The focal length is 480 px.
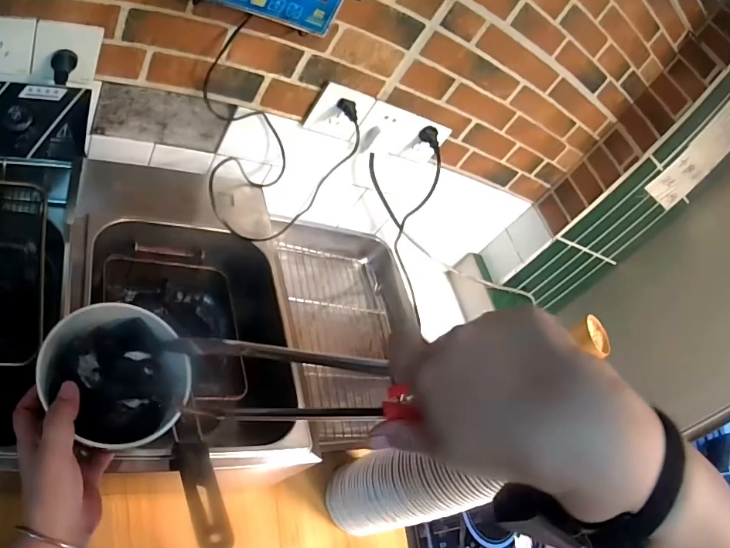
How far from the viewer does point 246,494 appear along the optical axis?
0.61 metres

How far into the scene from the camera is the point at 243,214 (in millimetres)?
701

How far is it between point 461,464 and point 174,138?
64.1 centimetres

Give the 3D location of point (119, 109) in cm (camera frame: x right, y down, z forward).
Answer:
(-33.5, -24.9, 59.1)

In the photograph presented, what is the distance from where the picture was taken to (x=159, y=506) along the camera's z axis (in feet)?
1.72

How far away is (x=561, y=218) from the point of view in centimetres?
107.1

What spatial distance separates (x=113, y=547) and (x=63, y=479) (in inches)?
12.19

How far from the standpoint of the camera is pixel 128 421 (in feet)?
1.10

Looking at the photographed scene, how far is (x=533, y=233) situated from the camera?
112.0 centimetres

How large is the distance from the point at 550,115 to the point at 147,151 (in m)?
0.75

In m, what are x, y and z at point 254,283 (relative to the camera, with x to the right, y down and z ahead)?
(-0.158, 0.013, 0.670)

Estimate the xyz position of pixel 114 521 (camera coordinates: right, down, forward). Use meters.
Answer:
(-0.306, 0.320, 0.486)

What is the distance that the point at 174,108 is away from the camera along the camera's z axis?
0.63m

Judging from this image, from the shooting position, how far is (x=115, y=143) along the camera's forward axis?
2.077 feet

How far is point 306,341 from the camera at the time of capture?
86.2 cm

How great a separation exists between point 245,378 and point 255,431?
9.3 cm

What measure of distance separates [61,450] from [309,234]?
728 mm
